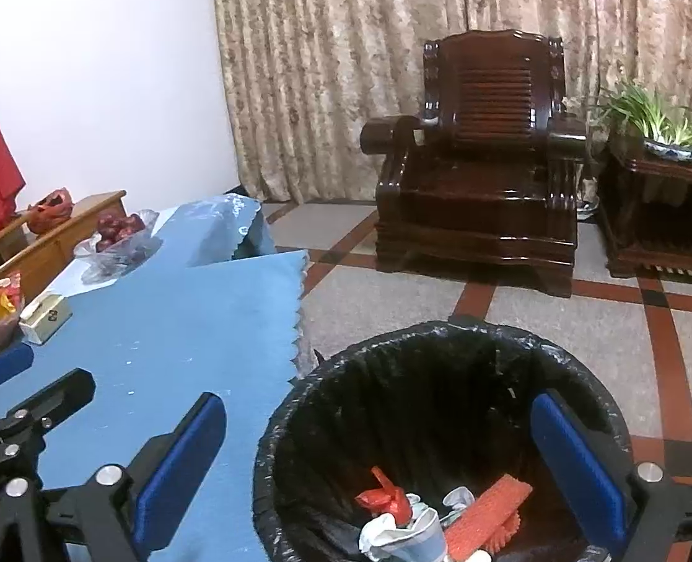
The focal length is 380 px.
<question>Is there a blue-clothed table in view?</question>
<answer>Yes</answer>
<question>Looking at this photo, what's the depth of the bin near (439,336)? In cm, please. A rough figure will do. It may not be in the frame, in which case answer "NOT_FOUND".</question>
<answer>42 centimeters</answer>
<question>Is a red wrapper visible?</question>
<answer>Yes</answer>
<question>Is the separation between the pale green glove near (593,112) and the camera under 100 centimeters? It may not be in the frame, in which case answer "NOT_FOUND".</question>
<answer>NOT_FOUND</answer>
